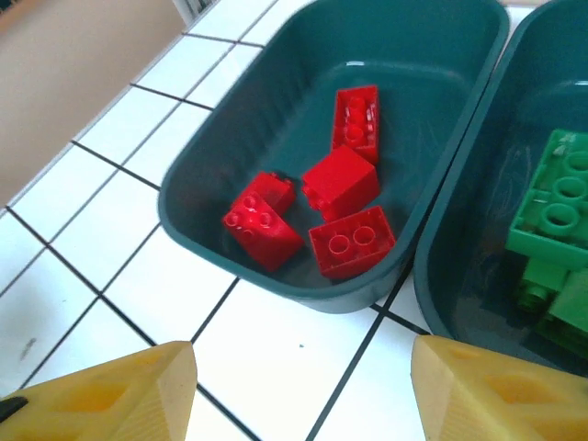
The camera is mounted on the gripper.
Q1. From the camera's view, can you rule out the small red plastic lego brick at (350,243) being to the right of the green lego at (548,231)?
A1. Yes

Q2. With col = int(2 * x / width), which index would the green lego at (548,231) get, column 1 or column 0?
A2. Column 1

